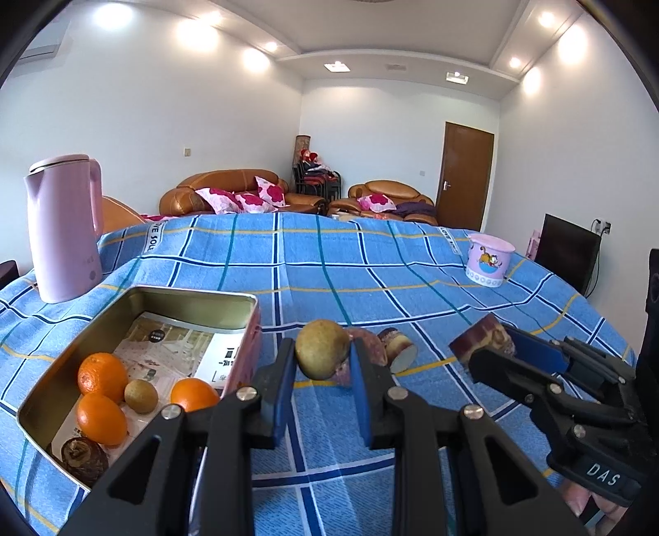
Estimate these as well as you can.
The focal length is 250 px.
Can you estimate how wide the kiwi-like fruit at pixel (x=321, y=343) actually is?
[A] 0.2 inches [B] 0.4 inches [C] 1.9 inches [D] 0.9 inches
[D] 0.9 inches

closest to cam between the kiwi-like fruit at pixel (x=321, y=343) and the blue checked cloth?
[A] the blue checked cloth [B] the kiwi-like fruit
[B] the kiwi-like fruit

